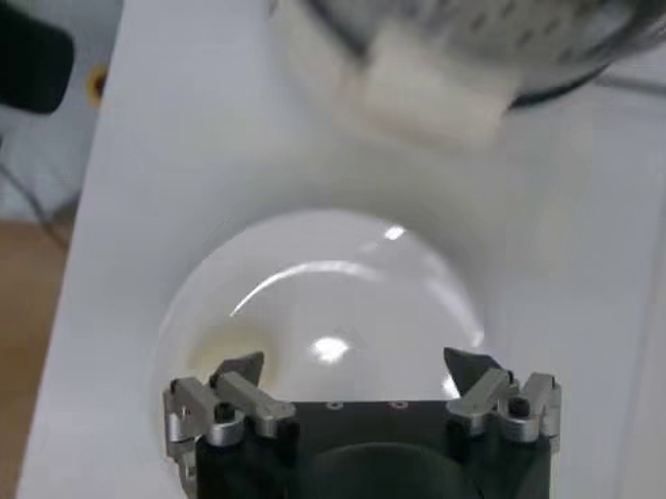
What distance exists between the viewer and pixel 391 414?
0.16 m

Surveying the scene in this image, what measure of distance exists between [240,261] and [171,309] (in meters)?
0.07

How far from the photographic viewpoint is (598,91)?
0.48m

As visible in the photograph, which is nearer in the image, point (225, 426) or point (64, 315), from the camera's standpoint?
point (225, 426)

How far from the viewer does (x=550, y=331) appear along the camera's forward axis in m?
0.47

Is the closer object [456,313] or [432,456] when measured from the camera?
[432,456]

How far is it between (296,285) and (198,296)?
8.7 centimetres

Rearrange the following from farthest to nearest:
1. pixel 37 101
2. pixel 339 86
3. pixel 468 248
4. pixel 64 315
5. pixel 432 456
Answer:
pixel 37 101, pixel 468 248, pixel 64 315, pixel 339 86, pixel 432 456

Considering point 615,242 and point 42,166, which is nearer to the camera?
point 615,242

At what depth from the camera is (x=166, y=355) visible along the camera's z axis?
385 mm

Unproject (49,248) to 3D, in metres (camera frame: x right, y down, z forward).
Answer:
(-0.707, -0.002, 1.110)

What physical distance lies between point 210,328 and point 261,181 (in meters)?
0.14

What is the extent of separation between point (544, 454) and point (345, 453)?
0.215ft

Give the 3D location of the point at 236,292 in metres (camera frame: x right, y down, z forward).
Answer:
(-0.087, 0.038, 0.402)

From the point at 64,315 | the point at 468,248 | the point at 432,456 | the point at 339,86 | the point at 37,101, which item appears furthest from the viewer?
the point at 37,101

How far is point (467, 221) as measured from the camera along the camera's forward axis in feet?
1.48

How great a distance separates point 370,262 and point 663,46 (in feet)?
1.36

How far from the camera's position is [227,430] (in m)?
0.14

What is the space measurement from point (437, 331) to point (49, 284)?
1.05 meters

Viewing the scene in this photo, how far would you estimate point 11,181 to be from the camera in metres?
0.87

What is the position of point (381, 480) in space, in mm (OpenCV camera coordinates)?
(14, 64, 123)

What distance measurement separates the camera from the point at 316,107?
430mm

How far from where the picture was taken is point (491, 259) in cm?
45.6
